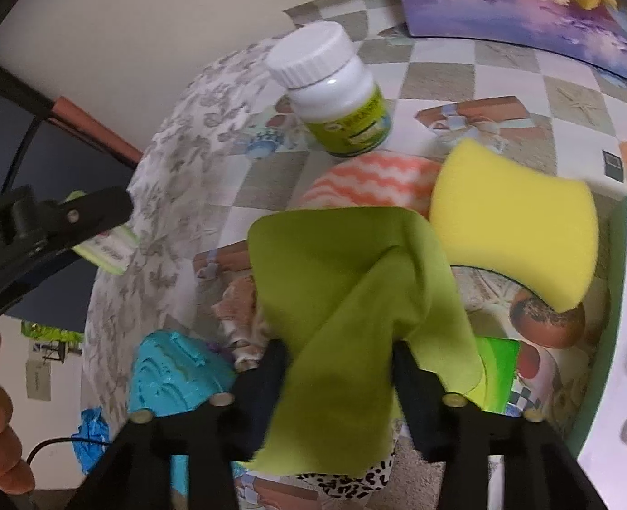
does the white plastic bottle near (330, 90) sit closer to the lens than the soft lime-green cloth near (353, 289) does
No

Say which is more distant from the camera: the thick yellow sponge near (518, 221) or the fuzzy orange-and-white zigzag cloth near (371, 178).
The fuzzy orange-and-white zigzag cloth

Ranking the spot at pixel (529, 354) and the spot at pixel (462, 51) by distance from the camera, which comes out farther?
The spot at pixel (462, 51)

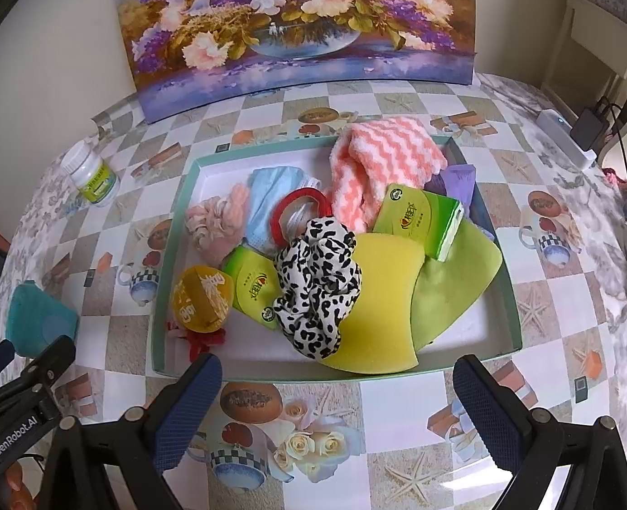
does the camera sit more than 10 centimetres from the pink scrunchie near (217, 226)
Yes

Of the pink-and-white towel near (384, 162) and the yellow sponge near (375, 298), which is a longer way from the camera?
The pink-and-white towel

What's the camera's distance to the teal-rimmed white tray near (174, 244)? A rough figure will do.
25 centimetres

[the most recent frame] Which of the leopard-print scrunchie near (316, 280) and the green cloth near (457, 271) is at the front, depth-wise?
The leopard-print scrunchie

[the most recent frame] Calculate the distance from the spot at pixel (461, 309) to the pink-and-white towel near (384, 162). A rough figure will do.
13 centimetres

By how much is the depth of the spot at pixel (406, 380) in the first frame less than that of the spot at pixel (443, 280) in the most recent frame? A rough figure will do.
12 centimetres

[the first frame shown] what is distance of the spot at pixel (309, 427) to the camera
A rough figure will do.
10 centimetres

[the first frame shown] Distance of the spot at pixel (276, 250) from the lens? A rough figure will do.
12 centimetres

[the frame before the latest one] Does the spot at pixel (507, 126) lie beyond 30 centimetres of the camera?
No

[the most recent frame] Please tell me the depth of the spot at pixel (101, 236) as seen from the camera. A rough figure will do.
31 centimetres

